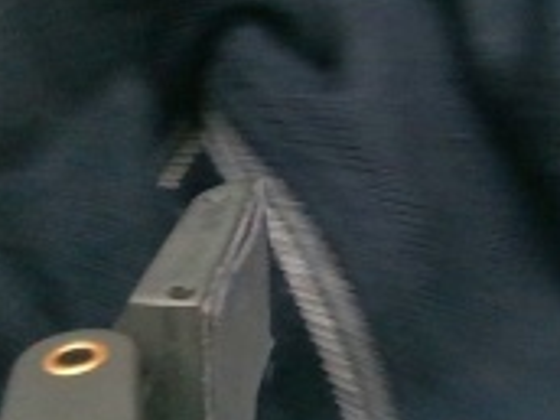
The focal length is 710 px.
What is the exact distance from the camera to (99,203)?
154mm

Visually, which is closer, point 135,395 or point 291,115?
point 135,395

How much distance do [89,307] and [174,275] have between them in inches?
2.78

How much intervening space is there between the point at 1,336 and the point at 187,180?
1.97 inches

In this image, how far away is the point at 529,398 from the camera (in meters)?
0.15

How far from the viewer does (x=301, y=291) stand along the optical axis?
14.8 cm

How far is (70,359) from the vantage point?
77 mm

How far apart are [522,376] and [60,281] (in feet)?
0.33

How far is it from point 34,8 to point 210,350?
91 millimetres

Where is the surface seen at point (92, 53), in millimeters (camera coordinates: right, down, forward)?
(-39, -33, 153)

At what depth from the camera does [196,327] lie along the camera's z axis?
3.03 inches

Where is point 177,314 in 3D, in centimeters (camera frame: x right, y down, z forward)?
(-1.1, 1.1, 7.8)

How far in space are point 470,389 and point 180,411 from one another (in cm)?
9.4

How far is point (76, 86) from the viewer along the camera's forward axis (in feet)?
0.51

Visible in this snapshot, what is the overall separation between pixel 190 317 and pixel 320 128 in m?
0.08

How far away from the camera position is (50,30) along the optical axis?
0.14 meters

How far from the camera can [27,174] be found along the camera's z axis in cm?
15.1

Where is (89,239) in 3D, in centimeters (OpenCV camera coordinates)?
(-3.9, 0.6, 15.2)

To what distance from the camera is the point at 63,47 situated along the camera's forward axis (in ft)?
0.48
